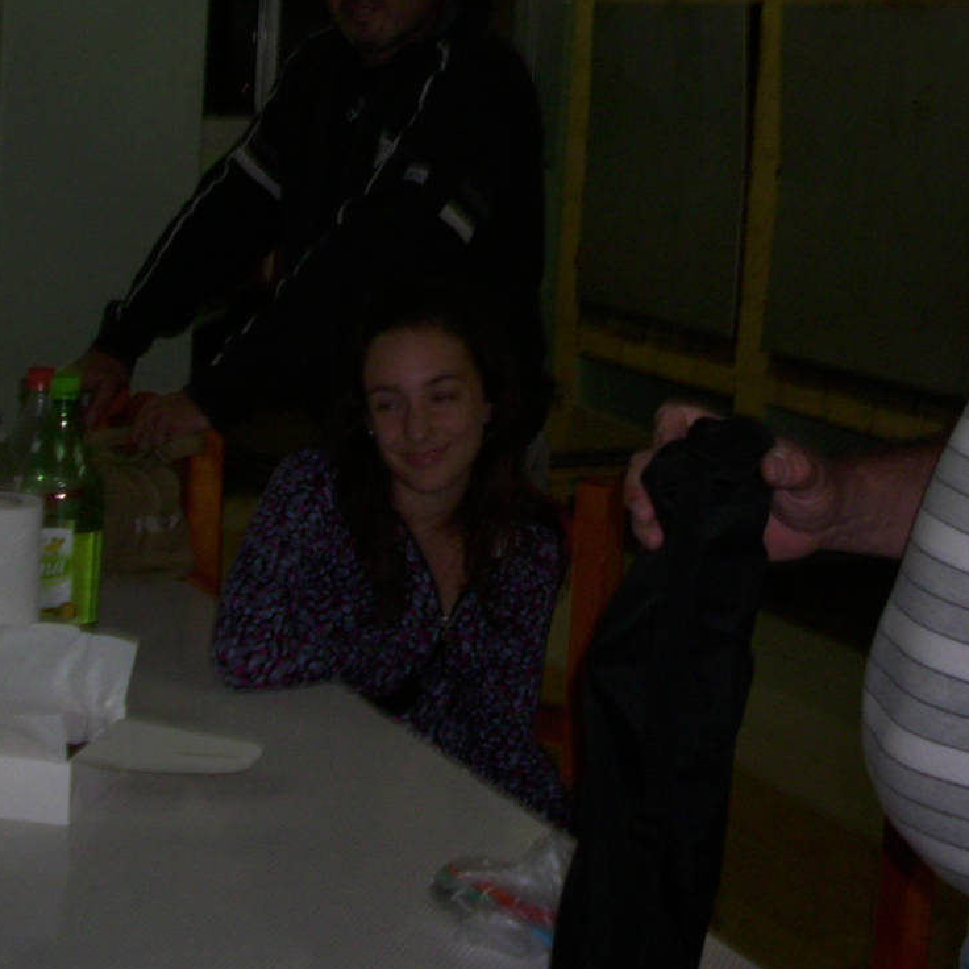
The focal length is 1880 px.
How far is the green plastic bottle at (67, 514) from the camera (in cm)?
219.2
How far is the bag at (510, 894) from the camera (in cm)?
151.0
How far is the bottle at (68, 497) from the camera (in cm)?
219.2
